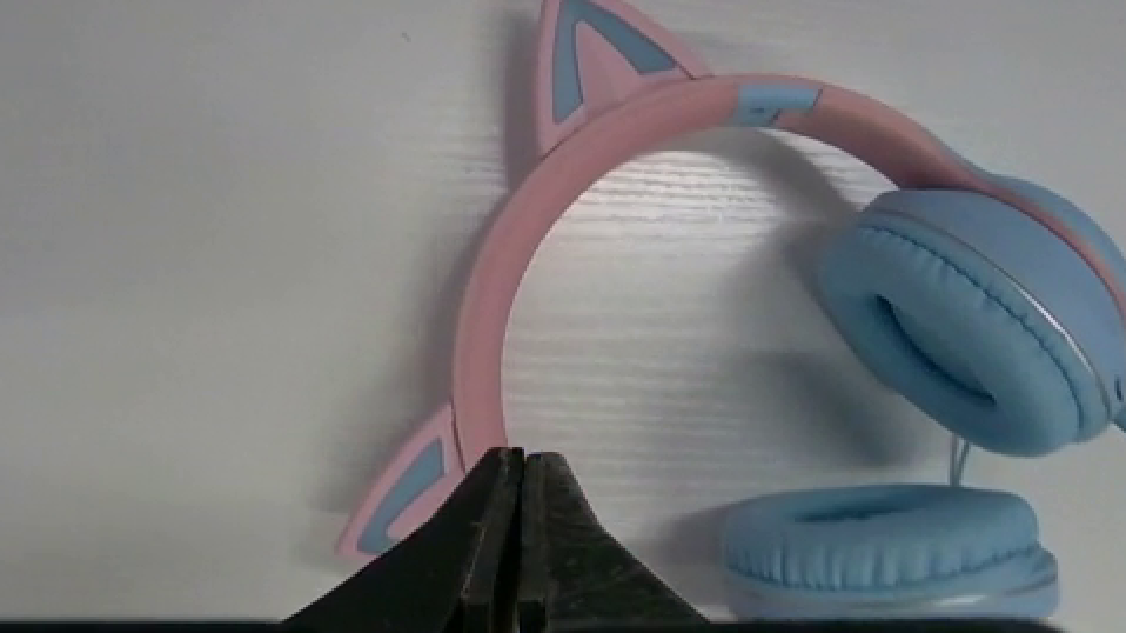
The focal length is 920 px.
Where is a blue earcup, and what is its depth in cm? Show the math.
Position in the image: (856, 551)
Endpoints: (722, 551), (1047, 551)
Size in pixels = 1047 − 722 = 325 px
Actual size ≈ 8.4 cm
Distance from the camera = focal length × actual size ÷ size in pixels = 920 × 8.4 ÷ 325 = 23.8 cm
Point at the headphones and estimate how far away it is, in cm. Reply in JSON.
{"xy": [981, 295], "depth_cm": 22.7}
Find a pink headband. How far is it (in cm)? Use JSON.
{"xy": [621, 88], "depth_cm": 24.9}
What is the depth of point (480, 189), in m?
0.27
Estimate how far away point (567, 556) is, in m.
0.10
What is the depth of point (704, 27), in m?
0.28
